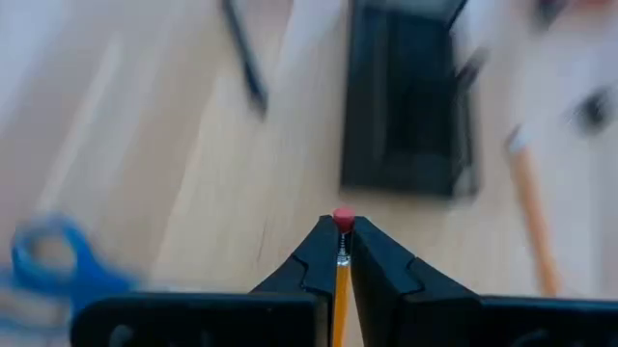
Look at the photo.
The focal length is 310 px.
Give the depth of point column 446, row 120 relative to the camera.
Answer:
around 30.1 cm
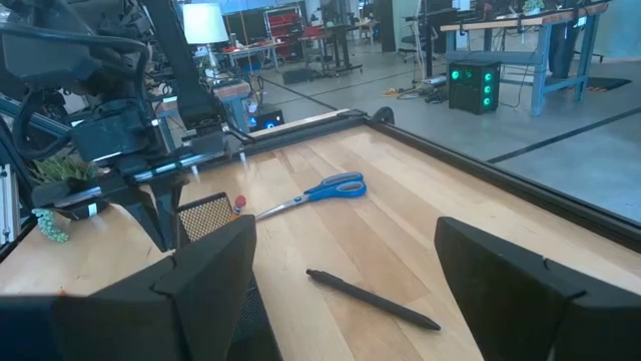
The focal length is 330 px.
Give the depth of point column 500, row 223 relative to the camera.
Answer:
around 38.9 cm
